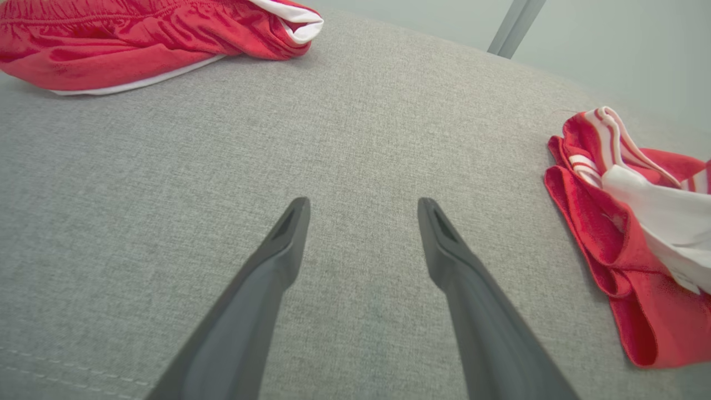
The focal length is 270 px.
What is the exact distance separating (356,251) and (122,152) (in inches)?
5.82

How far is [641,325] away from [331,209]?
196mm

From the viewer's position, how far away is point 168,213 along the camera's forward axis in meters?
0.14

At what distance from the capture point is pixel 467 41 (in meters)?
0.68

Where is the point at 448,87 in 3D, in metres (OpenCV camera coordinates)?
(0.094, -0.103, 0.268)

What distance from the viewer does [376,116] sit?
21.4 cm

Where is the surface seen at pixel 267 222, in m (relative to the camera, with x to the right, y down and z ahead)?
(-0.047, 0.017, 0.146)

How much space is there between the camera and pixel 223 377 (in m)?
0.05

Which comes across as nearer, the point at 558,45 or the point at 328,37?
the point at 328,37

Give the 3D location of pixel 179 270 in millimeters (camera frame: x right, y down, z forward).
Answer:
(-84, 38, 127)

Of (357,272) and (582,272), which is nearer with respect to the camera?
(357,272)

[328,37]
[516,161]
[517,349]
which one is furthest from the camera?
[328,37]

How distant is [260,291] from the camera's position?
0.07 meters

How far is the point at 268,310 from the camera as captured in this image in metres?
0.07

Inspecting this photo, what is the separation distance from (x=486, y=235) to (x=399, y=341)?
0.09 m

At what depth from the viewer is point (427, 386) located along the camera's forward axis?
4.85 inches

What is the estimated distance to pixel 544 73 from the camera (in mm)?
388

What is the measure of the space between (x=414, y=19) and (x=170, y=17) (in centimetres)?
61.0

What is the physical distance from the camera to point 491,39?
0.67 meters

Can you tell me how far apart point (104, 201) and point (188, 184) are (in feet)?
0.13

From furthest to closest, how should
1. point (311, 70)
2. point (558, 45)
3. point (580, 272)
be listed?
point (558, 45) > point (311, 70) > point (580, 272)

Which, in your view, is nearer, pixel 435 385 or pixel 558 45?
pixel 435 385

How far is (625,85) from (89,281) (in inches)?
43.57
